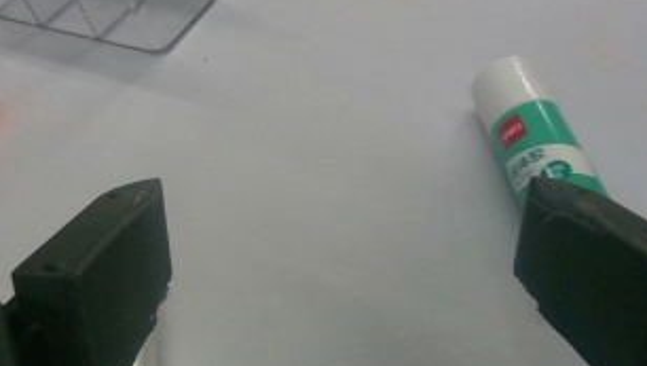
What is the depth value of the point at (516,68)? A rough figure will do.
18 cm
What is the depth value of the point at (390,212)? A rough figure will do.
17 cm
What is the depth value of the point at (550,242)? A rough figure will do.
9 cm
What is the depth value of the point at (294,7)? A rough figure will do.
26 cm
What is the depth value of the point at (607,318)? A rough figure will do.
8 cm
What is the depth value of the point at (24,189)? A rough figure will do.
19 cm
